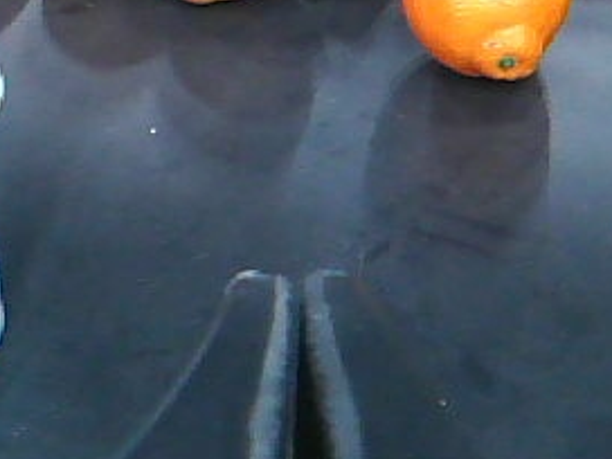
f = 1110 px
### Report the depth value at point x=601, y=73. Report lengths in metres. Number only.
0.642

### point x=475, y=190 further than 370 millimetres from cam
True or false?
True

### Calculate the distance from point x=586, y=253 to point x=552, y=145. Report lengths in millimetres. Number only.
81

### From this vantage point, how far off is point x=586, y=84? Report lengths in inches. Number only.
25.0

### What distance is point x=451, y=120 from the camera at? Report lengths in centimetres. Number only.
61.7

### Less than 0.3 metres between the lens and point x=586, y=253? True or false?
False

